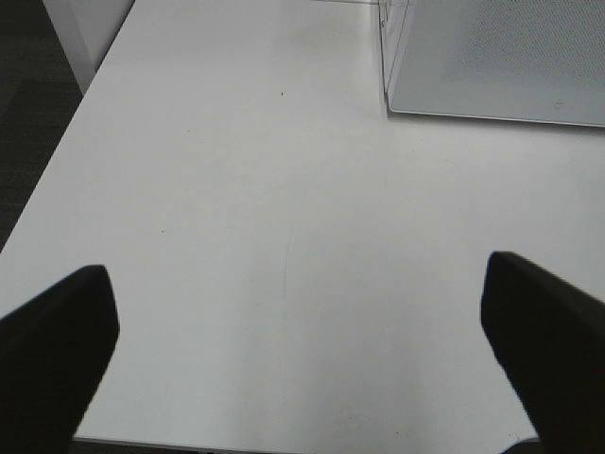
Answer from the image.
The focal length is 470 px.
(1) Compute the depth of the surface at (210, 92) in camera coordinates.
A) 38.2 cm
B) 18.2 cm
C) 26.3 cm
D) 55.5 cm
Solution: D) 55.5 cm
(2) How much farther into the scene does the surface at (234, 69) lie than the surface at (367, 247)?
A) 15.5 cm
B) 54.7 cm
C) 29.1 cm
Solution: A) 15.5 cm
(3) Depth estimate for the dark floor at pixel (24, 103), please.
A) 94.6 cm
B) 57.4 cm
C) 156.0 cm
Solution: C) 156.0 cm
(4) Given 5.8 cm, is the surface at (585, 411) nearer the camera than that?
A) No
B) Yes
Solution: A) No
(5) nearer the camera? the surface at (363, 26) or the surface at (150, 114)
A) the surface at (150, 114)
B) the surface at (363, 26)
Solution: A) the surface at (150, 114)
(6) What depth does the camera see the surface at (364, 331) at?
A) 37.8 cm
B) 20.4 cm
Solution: A) 37.8 cm
